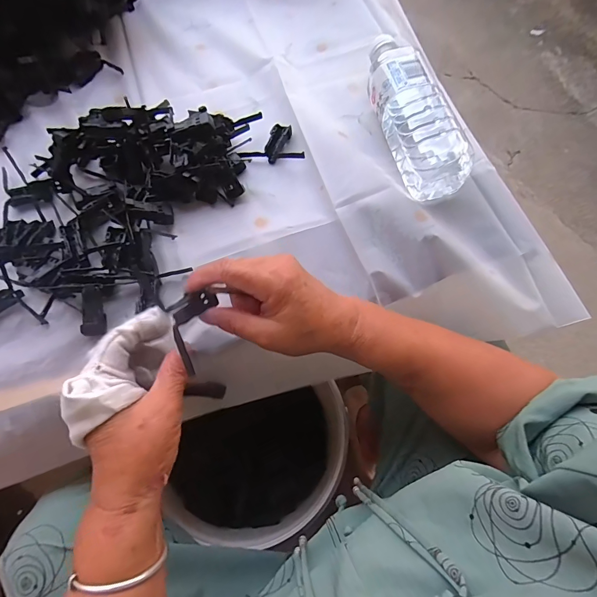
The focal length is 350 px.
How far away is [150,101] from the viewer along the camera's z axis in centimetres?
45.3

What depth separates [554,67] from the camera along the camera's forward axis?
49.40 inches

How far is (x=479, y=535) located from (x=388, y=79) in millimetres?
409

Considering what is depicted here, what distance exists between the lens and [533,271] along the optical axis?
340 mm

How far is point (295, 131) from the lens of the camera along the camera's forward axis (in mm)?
414

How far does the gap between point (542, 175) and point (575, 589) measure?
117.5cm

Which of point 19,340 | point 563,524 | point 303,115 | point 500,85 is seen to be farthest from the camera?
point 500,85

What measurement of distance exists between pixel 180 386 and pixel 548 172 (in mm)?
1231

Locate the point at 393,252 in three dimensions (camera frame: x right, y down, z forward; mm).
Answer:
(95, -47, 354)

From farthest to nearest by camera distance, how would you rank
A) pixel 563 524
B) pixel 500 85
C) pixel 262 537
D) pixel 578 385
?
pixel 500 85
pixel 262 537
pixel 578 385
pixel 563 524

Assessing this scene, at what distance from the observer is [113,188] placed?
1.289 ft

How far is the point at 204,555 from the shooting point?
365mm

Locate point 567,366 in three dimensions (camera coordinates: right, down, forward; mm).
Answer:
(636, 160, 831)

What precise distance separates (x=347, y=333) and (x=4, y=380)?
314mm

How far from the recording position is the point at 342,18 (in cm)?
49.1

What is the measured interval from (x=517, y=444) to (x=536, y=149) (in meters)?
1.129

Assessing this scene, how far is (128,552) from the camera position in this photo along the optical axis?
219 millimetres

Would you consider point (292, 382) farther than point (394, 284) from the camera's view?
Yes

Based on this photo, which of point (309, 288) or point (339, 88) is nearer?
point (309, 288)

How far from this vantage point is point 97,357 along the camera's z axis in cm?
24.5

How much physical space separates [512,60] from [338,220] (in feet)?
4.302

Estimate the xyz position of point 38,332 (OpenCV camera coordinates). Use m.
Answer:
(-0.254, 0.033, 0.344)

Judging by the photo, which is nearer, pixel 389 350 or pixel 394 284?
pixel 389 350
